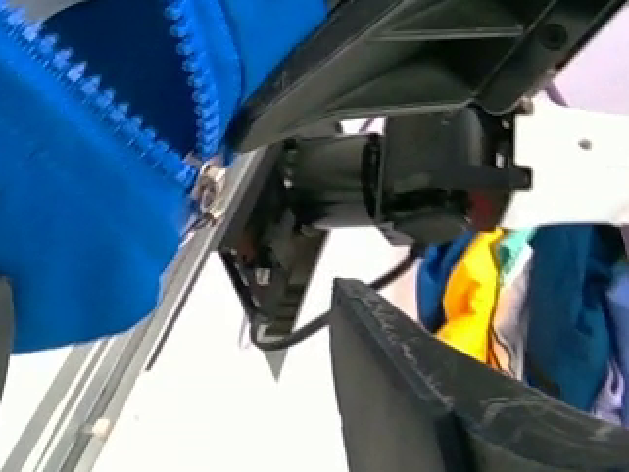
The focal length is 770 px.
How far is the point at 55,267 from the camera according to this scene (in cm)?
14.1

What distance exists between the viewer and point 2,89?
0.12 metres

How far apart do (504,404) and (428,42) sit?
4.93 inches

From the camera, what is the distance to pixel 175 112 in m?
0.15

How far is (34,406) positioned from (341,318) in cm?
21.8

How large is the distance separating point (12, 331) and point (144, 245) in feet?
0.10

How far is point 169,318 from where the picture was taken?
1.313 feet

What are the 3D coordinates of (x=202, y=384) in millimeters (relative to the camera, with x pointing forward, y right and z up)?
(427, -63, -83)

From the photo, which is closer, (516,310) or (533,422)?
(533,422)

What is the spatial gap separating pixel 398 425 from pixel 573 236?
693 mm

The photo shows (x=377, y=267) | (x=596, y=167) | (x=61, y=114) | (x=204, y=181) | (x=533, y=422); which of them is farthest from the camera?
(x=377, y=267)

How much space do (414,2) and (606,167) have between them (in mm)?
311

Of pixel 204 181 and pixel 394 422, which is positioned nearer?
pixel 394 422

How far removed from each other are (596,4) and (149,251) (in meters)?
0.12

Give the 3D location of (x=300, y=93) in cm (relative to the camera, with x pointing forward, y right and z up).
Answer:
(15.5, -0.3, 2.9)

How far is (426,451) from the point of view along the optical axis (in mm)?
88

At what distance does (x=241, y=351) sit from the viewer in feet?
1.54

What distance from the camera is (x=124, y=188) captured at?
135 millimetres

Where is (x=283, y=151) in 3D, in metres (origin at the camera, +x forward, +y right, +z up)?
(0.511, -0.022, 0.056)

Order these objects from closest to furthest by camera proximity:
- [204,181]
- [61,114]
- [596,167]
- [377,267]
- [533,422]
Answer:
[533,422] → [61,114] → [204,181] → [596,167] → [377,267]

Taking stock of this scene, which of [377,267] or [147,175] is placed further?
[377,267]

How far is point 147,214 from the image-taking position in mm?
139

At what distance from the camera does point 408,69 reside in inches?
7.61
